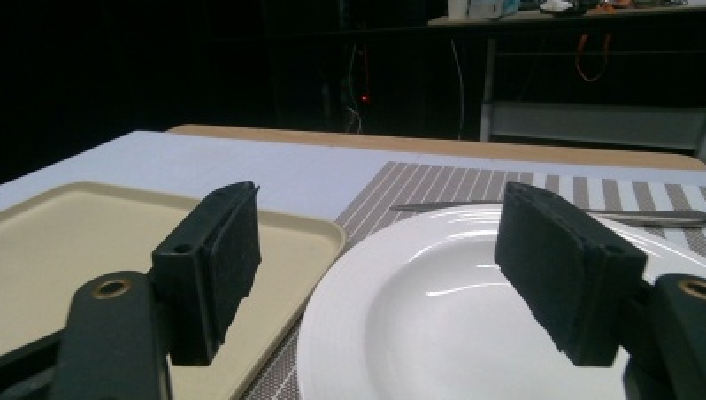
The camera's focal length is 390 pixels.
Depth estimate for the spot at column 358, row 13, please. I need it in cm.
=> 190.9 cm
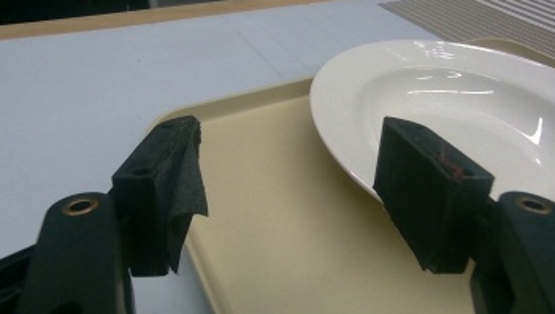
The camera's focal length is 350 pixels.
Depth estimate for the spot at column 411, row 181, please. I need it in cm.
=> 9.1 cm
